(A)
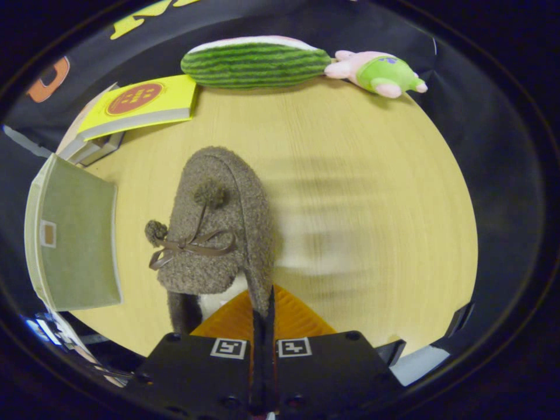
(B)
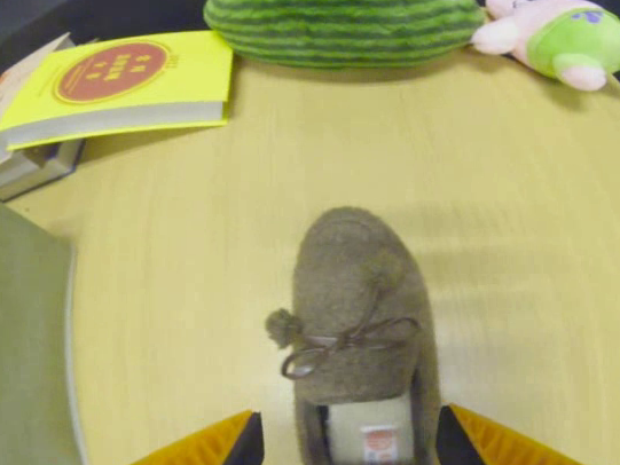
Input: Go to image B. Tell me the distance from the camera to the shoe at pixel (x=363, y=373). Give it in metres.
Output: around 0.159 m
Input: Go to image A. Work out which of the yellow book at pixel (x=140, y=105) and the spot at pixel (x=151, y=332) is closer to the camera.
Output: the spot at pixel (x=151, y=332)
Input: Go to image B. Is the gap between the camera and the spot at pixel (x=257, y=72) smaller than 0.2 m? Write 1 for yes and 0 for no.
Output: 0
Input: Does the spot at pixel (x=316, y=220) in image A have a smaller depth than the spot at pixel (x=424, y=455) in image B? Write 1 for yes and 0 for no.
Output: 0
